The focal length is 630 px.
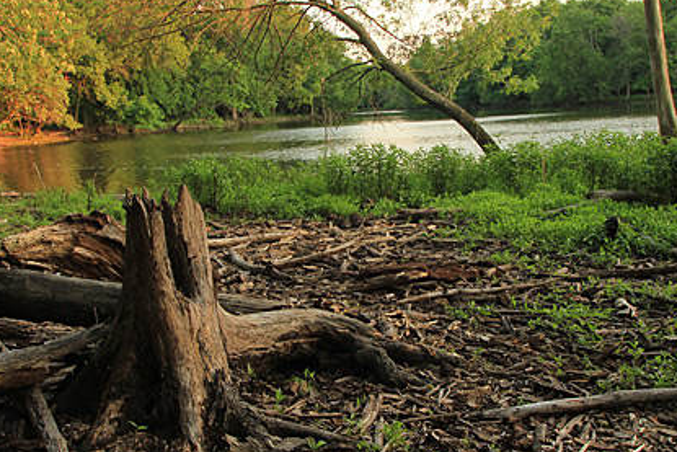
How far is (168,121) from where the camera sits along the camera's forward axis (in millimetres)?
61563

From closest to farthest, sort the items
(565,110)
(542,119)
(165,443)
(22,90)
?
(165,443)
(22,90)
(542,119)
(565,110)

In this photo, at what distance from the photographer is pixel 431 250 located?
7507mm

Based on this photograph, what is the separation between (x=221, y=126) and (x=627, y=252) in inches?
2234

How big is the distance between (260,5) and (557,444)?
1582 cm

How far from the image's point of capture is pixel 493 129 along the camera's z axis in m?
35.9

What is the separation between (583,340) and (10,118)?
44.7m

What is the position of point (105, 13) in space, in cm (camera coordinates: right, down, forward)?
(-589, -539, 1681)

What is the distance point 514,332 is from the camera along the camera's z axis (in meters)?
4.83

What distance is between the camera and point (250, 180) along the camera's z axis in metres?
13.7

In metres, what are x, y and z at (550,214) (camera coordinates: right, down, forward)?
(3.06, -0.16, 8.93)

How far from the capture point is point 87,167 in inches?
1034

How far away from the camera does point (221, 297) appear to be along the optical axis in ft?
15.4

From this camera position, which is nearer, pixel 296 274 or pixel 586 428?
pixel 586 428

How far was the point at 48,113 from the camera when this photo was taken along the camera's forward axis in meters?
42.2

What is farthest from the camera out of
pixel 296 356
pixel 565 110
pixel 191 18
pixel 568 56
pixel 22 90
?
pixel 568 56

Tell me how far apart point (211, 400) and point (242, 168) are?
11136mm

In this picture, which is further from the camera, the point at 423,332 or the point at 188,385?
the point at 423,332

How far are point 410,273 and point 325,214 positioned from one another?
4.63 metres

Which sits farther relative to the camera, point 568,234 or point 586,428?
point 568,234

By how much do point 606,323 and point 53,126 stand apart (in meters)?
51.8

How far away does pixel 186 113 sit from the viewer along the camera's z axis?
62.5 m

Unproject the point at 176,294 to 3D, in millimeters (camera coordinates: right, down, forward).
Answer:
(-859, 371, 3477)
